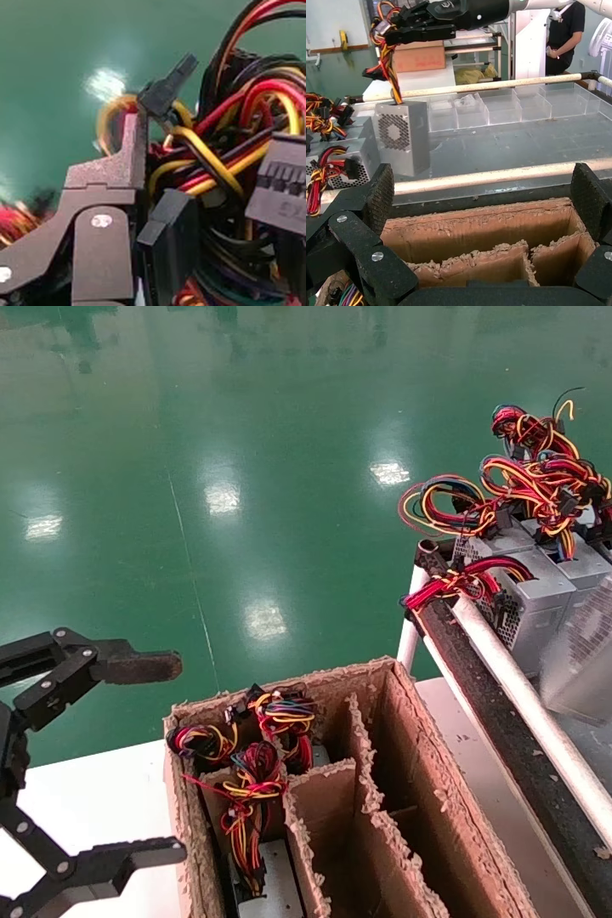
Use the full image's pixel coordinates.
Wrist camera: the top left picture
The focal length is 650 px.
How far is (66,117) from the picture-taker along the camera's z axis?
2.028 meters

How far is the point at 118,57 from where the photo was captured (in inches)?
94.09

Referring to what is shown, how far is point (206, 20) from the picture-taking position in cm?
287.1

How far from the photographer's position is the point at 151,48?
8.270ft

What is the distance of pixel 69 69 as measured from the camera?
2223mm
